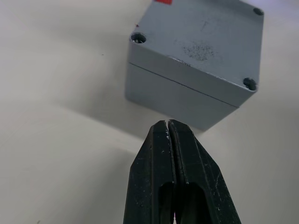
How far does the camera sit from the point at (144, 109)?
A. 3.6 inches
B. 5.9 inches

B. 5.9 inches

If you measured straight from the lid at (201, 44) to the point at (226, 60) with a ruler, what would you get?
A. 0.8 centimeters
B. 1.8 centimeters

B. 1.8 centimeters

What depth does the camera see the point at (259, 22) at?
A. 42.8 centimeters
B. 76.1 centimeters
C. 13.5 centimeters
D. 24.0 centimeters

C. 13.5 centimeters

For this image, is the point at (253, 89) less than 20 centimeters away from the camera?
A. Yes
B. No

A. Yes

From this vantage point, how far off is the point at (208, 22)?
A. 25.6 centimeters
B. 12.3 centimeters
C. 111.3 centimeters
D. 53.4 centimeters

B. 12.3 centimeters

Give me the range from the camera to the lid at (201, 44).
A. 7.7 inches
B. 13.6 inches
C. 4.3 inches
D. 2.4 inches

C. 4.3 inches

